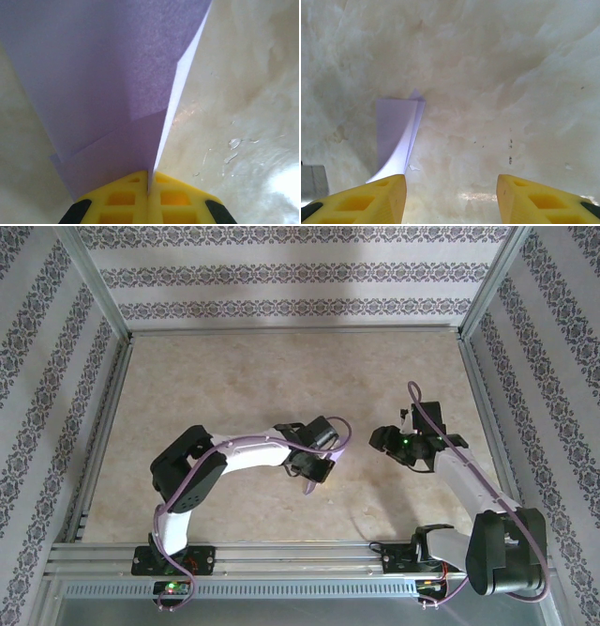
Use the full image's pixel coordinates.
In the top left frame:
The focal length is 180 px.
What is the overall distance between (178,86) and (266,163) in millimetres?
89

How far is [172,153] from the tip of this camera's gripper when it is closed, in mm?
20

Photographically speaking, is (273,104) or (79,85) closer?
(79,85)

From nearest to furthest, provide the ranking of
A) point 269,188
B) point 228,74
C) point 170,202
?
point 170,202 → point 228,74 → point 269,188

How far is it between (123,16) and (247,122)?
9.4cm

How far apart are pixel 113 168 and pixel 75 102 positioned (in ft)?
0.123

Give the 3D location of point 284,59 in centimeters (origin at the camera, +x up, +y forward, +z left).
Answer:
(3.4, 11.4, -8.7)

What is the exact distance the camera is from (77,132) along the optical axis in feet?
0.273

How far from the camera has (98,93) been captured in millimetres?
82

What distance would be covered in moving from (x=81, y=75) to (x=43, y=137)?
32 mm

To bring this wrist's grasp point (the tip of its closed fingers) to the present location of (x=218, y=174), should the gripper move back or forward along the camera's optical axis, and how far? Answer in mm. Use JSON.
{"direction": "forward", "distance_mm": 22}

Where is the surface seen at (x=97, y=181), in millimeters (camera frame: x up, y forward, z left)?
(-34, 92, 25)

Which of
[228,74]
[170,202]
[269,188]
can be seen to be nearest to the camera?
[170,202]

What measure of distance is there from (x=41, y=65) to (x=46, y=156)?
0.132 feet

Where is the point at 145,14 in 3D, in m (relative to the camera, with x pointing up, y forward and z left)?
(0.044, 0.081, 0.001)

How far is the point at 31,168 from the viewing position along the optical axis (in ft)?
0.269

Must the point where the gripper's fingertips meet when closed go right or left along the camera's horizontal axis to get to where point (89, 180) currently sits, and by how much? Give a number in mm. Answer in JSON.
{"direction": "left", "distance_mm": 29}

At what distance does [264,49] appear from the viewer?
0.108m

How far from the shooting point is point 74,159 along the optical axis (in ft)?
0.281

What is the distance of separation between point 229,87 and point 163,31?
0.165ft

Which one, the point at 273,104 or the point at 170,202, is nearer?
the point at 170,202

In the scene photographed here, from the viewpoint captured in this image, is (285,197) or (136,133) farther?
(285,197)

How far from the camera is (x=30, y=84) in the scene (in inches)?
2.93

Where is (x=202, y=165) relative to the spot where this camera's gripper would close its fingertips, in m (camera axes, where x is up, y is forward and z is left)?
(0.003, 0.017, -0.033)

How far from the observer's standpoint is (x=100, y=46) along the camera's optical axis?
7.8 cm

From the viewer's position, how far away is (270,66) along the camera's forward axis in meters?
0.112

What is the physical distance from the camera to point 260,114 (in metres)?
0.116
